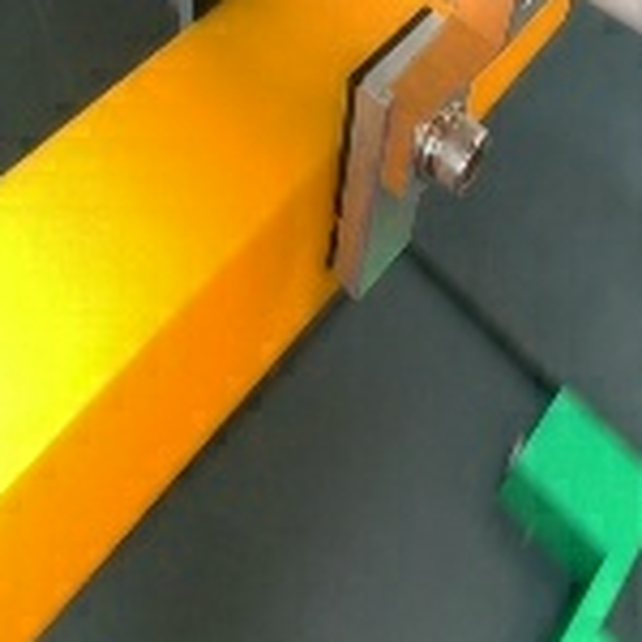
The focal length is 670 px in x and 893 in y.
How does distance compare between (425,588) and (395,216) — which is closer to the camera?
(395,216)

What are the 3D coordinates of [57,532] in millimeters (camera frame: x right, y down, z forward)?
(-45, 27, 111)

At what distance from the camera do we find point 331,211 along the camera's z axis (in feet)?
0.467

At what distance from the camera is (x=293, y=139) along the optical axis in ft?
0.424

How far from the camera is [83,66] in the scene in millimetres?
301

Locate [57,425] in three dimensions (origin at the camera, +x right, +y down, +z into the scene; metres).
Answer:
(-0.040, 0.012, 0.098)

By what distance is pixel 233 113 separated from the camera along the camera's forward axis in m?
0.131

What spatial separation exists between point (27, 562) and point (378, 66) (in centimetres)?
8.9

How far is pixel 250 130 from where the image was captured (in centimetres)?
12.9

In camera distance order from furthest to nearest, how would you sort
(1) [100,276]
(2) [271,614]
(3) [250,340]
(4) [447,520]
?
(4) [447,520], (2) [271,614], (3) [250,340], (1) [100,276]

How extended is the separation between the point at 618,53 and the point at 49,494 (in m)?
0.355

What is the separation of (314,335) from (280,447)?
0.195 feet

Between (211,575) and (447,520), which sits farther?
(447,520)

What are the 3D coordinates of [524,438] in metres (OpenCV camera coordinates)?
(0.111, 0.049, 0.384)

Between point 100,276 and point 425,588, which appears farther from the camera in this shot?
point 425,588

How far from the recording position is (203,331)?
0.392 ft

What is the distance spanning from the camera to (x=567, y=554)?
0.345m

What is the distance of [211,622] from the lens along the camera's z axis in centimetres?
31.8

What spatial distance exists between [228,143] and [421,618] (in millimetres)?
253

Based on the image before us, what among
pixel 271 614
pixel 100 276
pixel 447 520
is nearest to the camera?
pixel 100 276

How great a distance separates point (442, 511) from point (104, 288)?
0.278m

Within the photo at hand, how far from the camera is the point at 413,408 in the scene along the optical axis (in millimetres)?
384

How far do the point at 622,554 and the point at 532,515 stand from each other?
0.042m
